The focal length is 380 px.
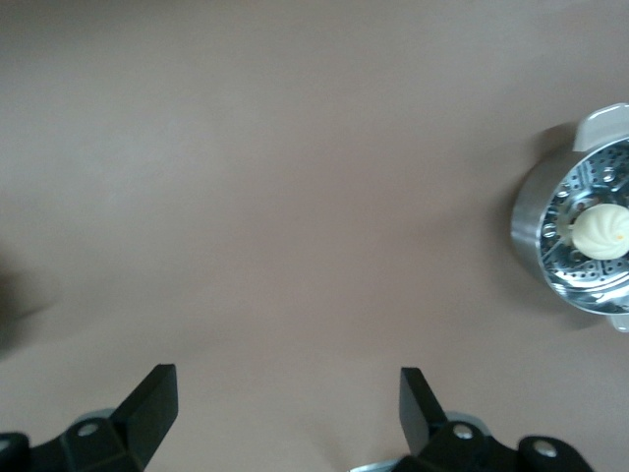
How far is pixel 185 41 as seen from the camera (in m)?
0.505

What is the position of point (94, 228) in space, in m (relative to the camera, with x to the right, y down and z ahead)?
(-0.342, -0.014, 0.581)

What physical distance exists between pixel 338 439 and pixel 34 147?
678 mm

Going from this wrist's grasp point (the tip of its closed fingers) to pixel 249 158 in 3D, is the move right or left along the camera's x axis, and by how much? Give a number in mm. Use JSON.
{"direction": "left", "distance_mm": 86}

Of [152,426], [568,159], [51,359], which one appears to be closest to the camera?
[152,426]

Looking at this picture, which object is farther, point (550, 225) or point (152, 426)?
point (550, 225)

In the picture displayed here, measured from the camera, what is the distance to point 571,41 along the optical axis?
0.493 m

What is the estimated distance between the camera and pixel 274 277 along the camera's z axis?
0.594m

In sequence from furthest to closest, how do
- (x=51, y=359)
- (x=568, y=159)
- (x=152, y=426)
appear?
(x=51, y=359)
(x=568, y=159)
(x=152, y=426)

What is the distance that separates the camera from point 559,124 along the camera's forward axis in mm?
521

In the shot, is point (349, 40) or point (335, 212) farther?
point (335, 212)

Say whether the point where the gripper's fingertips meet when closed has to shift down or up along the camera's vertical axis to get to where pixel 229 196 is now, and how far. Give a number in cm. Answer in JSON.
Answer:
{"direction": "up", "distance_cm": 12.1}

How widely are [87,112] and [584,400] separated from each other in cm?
90.8

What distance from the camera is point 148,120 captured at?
0.534m

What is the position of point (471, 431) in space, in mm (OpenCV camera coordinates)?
(42, 53, 103)

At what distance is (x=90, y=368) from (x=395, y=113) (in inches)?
25.56

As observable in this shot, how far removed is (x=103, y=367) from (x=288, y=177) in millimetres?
460

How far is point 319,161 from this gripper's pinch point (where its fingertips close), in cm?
41.5

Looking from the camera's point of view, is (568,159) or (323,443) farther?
(323,443)

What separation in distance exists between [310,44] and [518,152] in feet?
1.066

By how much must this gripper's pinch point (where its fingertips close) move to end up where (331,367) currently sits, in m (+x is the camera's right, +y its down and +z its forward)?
(0.035, 0.157, 0.471)

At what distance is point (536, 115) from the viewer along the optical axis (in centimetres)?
51.9

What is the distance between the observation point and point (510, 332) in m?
0.609

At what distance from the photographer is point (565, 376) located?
0.628 m

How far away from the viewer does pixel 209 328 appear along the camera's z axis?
0.622 metres

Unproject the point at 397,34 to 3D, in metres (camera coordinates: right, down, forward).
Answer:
(0.106, -0.266, 0.496)

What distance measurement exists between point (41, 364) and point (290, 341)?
0.436 meters
